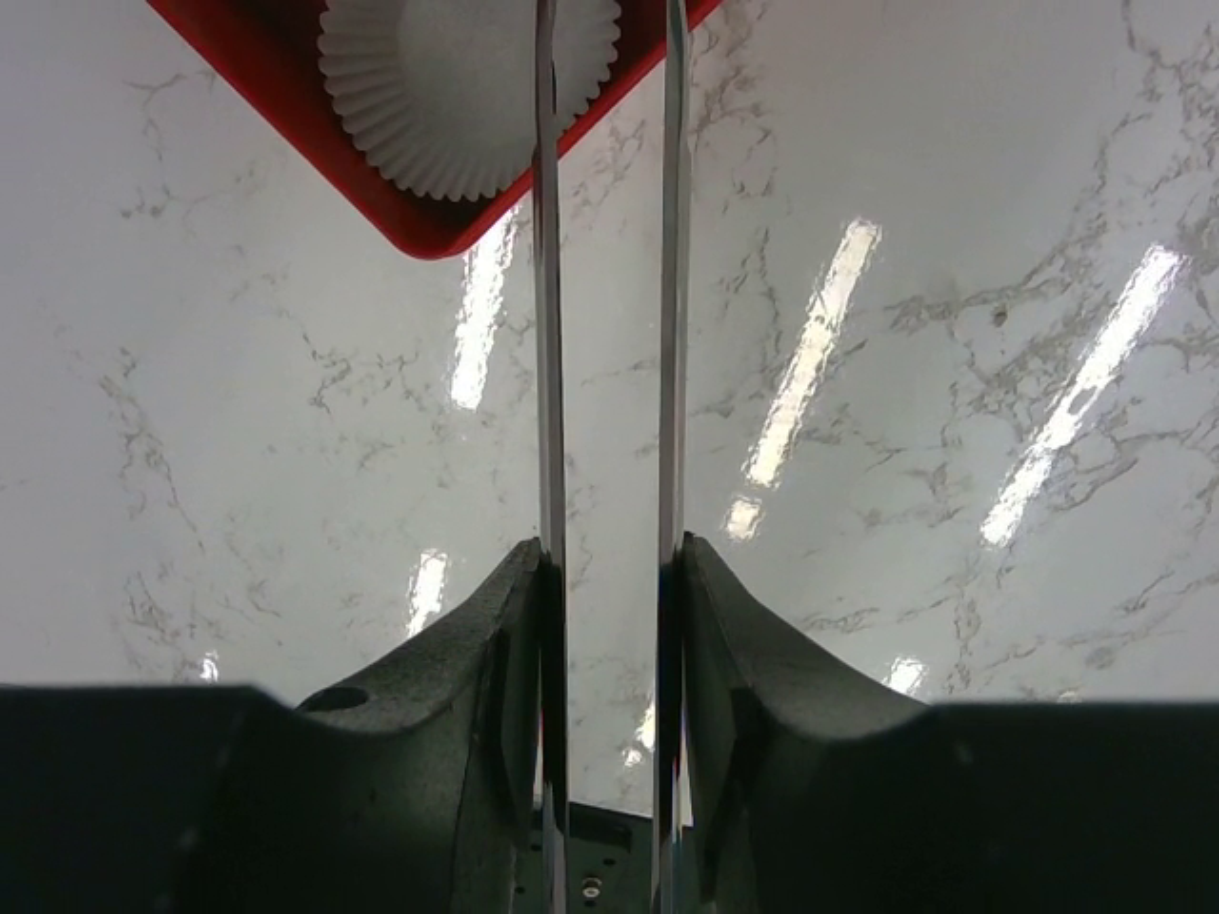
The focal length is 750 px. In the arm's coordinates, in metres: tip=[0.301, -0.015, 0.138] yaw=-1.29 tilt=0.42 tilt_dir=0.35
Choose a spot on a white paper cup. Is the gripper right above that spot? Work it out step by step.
White paper cup: at (458, 86)
Spot straight below the gripper: (627, 349)
Error right in the image ~ -0.049 m
Error up in the image ~ 0.084 m
Image right, in the arm's axes = (cos(yaw), sin(yaw)) = (cos(-1.29), sin(-1.29)) = (0.277, -0.961)
Image up, in the arm's axes = (-sin(yaw), cos(yaw)) = (0.961, 0.277)
Move = error right * image right + error up * image up = -0.049 * (0.277, -0.961) + 0.084 * (0.961, 0.277) = (0.067, 0.070) m
Target = tip + move = (0.301, -0.015) + (0.067, 0.070) = (0.368, 0.055) m
Distance to move = sqrt(0.067**2 + 0.070**2) = 0.097 m
Lined up (within 0.02 m)? 0.097 >= 0.02, so no
